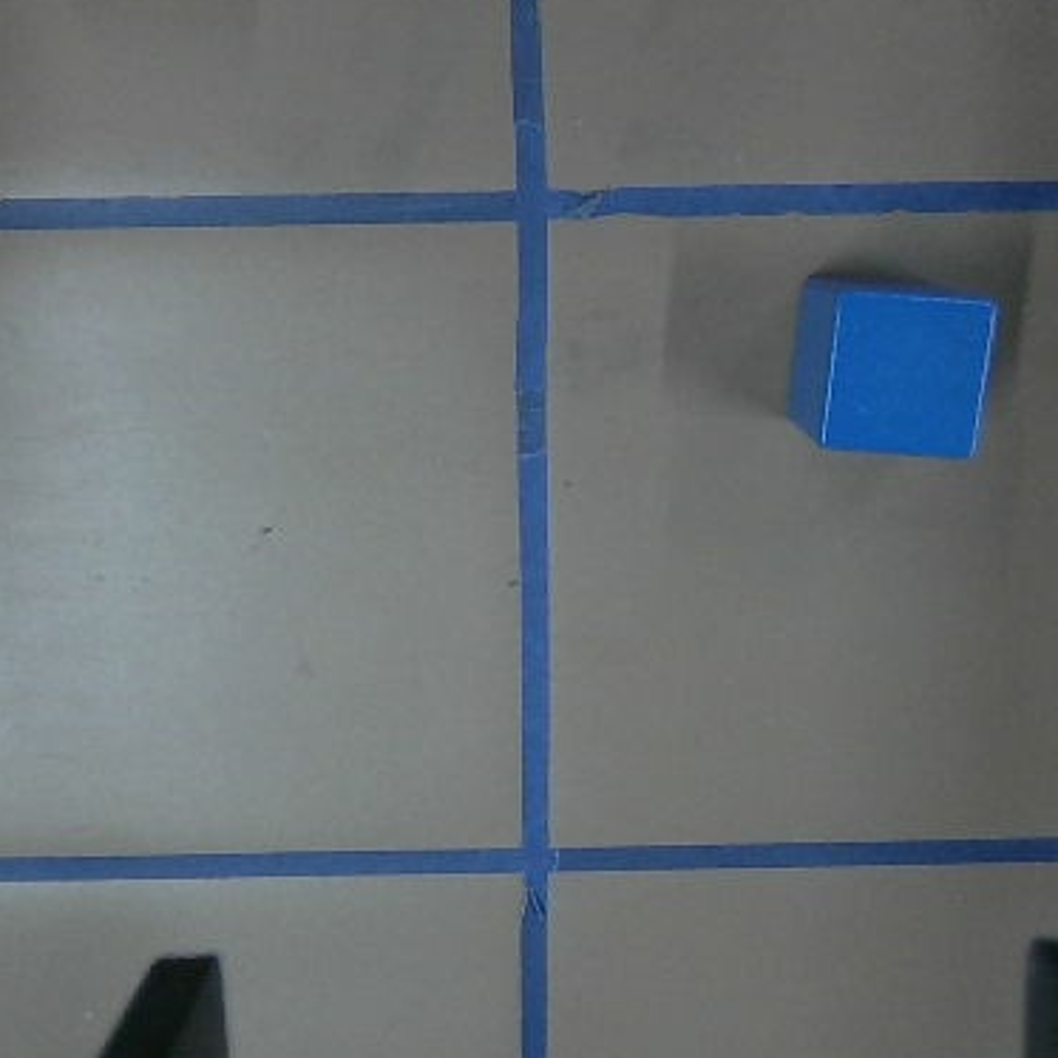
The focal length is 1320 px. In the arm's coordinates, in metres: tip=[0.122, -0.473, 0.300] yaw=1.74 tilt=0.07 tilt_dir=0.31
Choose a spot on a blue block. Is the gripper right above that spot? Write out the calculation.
Blue block: at (894, 358)
Where the gripper would land: (546, 513)
Offset right in the image ≈ 0.105 m
Offset up in the image ≈ 0.056 m
Image right, in the arm's axes = (cos(yaw), sin(yaw)) = (cos(1.74), sin(1.74)) = (-0.168, 0.986)
Image up, in the arm's axes = (-sin(yaw), cos(yaw)) = (-0.986, -0.168)
Move = offset right × image right + offset up × image up = 0.105 × (-0.168, 0.986) + 0.056 × (-0.986, -0.168) = (-0.073, 0.094) m
Target = tip + move = (0.122, -0.473) + (-0.073, 0.094) = (0.049, -0.379) m
Length of the move = √((-0.073)² + 0.094²) = 0.119 m
Lined up (within 0.02 m)? 0.119 ≥ 0.02, so no
